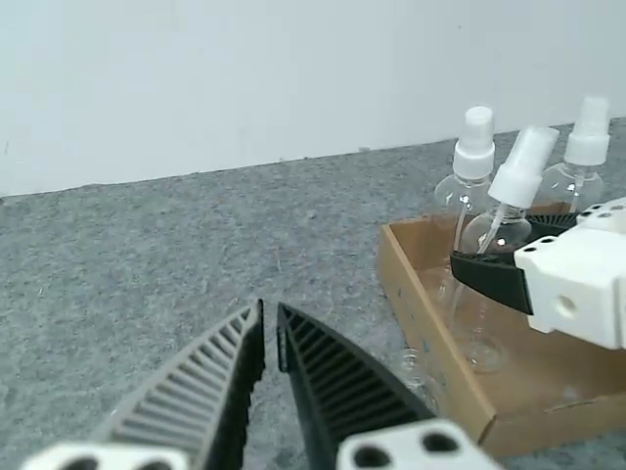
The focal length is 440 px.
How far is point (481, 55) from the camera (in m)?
0.512
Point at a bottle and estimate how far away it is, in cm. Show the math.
Location: (572, 183)
Opposite edges: (566, 203), (601, 98)
Apparent span = sqrt((601 - 566)^2 + (203 - 98)^2) = 111 px
True span: about 7.1 cm
Depth = focal length * true span / apparent span = 440 * 7.1 / 111 = 28.1 cm
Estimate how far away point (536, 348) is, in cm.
29.8
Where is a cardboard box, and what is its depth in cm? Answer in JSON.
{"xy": [558, 392], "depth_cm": 27.3}
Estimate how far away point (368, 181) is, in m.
0.490
